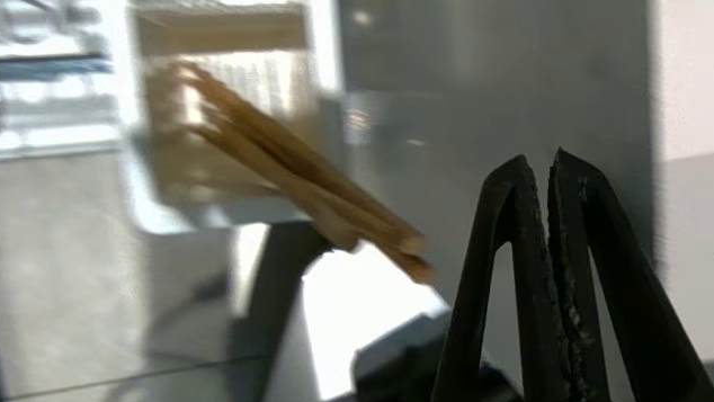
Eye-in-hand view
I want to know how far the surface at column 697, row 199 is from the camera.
12.1 centimetres or so.

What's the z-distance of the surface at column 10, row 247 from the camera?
Depth: 86.0 centimetres.

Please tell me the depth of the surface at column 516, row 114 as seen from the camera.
The surface at column 516, row 114 sits about 16.7 centimetres away.

